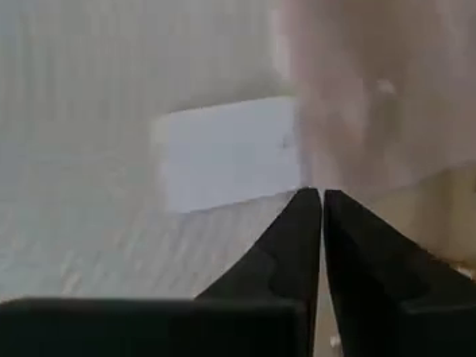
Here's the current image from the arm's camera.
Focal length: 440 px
(1) Could you tell me whether the small white tag would fit into a gap 39 millimeters wide? Answer yes or no.
Solution: No
(2) i need the depth for the small white tag
Report lengths in mm. Just the number.
Solution: 160
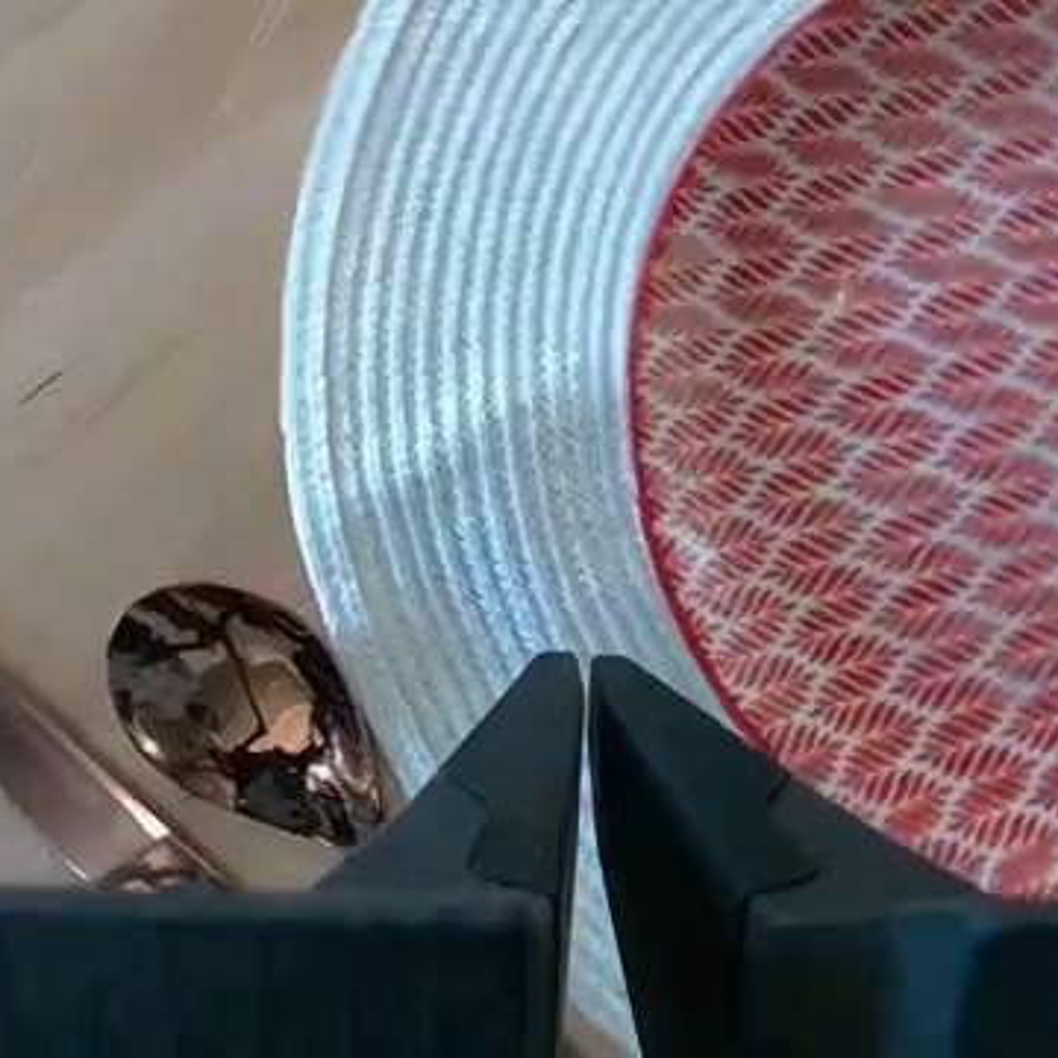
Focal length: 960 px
(3) Could you tell me whether the spoon would fit into a gap 21 millimeters wide? Answer yes or no.
Solution: No
(4) i need the depth for the spoon
Report lengths in mm. Just the number.
Solution: 179
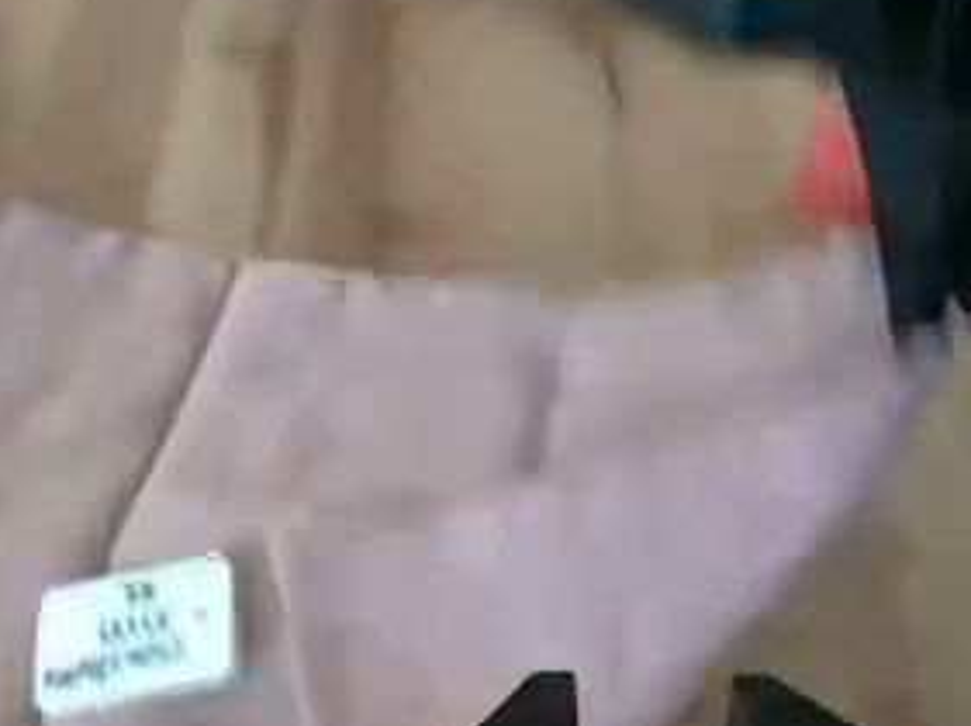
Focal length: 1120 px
(5) i need the depth for the white tag at (136, 637)
Report lengths in mm. Just the number.
Solution: 280
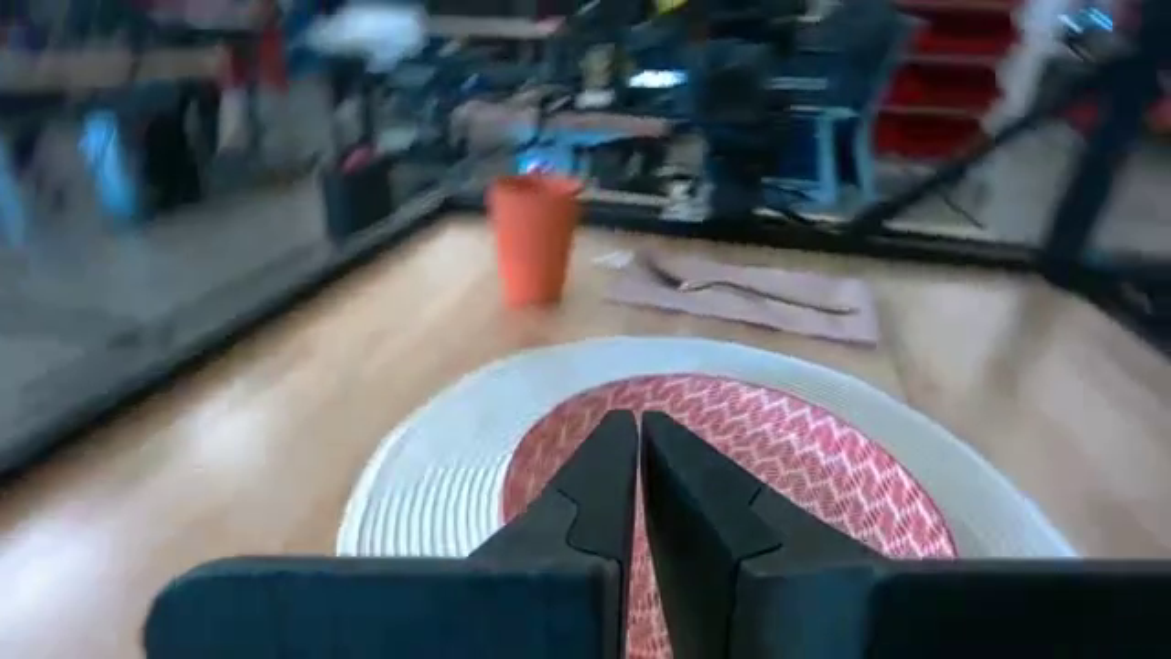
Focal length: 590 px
(6) i need the depth for the pink napkin at (721, 302)
Report lengths in mm. Just the number.
Solution: 540
